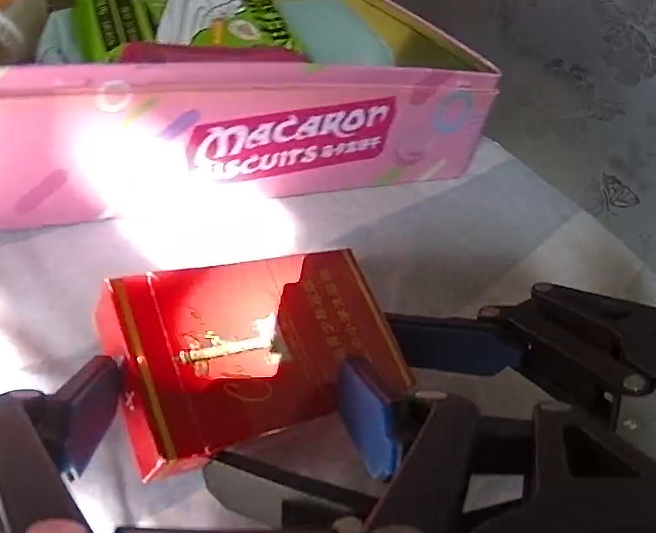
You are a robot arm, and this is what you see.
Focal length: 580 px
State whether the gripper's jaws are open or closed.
The jaws are open, spread apart with a box between them.
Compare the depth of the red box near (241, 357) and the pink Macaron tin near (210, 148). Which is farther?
pink Macaron tin
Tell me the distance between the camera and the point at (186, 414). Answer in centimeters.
13.9
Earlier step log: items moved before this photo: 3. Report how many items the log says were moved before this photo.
The log says 3 items were moved.
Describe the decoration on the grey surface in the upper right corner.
It has a dark butterfly and faint floral designs on it.
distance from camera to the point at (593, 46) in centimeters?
46.0
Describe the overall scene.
A red box with gold markings sits near the black and blue jaws of a gripper on a pale surface. Behind it is an open pink box labelled as macaron biscuits, holding several packaged items. Bright light falls across parts of both boxes and the surface.
